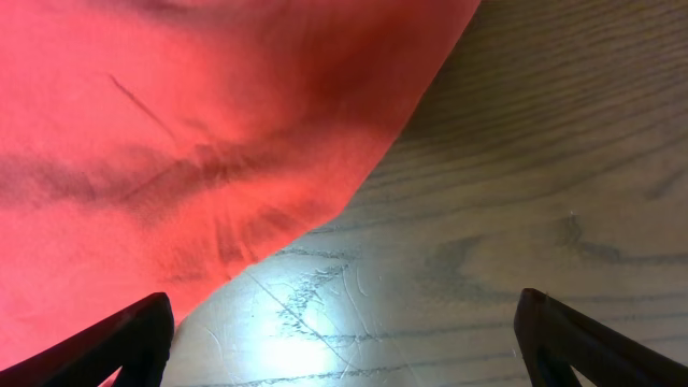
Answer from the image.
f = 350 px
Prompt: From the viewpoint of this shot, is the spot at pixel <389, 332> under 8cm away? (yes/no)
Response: No

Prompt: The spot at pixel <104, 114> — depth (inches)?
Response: About 7.5in

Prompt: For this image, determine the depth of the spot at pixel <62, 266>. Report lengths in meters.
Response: About 0.202m

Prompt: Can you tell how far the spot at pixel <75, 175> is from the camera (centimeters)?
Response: About 19.5cm

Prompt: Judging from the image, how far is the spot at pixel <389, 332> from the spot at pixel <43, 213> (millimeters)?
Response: About 213mm

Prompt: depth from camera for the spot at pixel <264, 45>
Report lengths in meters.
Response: About 0.187m

